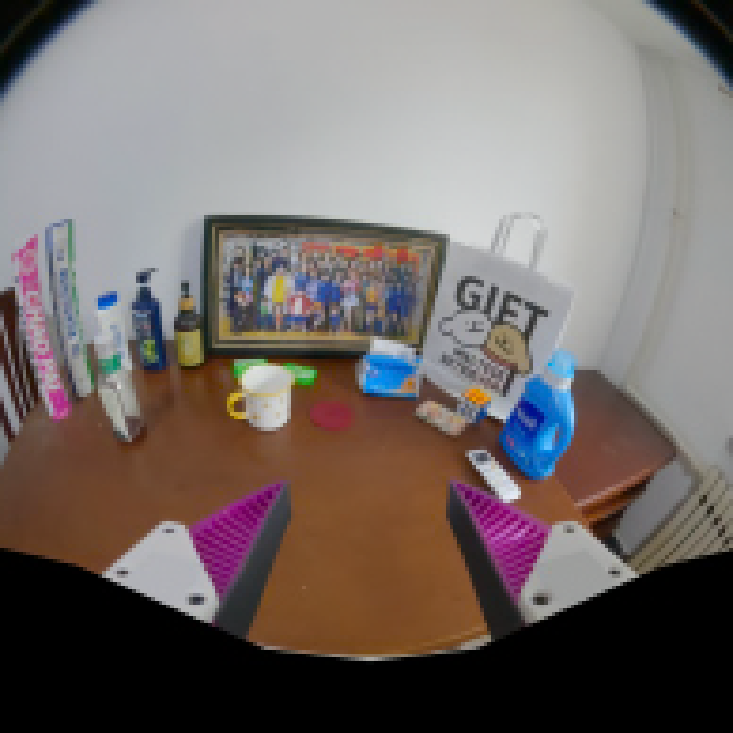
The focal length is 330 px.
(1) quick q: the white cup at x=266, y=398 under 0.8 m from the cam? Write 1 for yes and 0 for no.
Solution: 1
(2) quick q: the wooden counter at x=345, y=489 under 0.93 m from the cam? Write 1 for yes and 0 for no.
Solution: 1
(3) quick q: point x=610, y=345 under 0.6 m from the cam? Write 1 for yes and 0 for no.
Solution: 0
